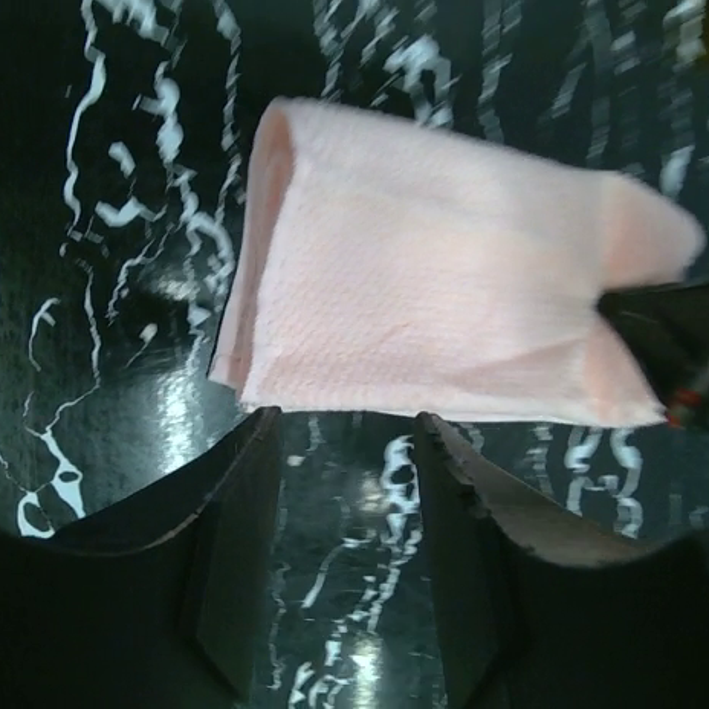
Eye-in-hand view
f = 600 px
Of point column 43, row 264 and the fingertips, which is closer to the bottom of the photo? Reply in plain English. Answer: The fingertips are closer to the bottom edge than point column 43, row 264.
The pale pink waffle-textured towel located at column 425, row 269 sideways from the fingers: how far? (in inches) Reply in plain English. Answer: For the fingers to line up with the pale pink waffle-textured towel located at column 425, row 269, the hand should shift 1.4 inches right.
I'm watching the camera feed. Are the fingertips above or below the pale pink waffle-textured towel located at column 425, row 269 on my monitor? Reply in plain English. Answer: In the photo, the fingertips are below the pale pink waffle-textured towel located at column 425, row 269.
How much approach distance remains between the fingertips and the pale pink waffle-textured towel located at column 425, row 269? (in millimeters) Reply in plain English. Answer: In the pointing direction, the distance still to close between the jaws and the pale pink waffle-textured towel located at column 425, row 269 is 136 millimeters.
